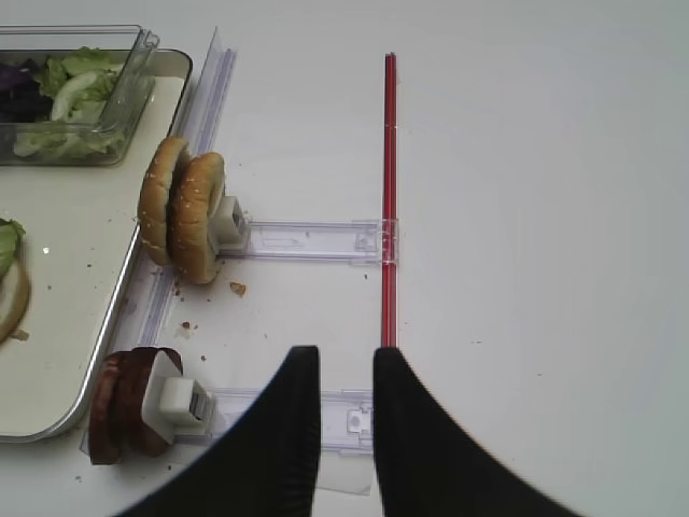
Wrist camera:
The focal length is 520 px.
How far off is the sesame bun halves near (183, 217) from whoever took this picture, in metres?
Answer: 0.329 m
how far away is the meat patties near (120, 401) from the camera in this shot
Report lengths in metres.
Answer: 0.280 m
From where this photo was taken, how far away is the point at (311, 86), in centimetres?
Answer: 51.1 cm
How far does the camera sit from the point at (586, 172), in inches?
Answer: 17.3 in
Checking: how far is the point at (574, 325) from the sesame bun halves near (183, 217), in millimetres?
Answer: 269 mm
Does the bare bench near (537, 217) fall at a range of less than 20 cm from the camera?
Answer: nope
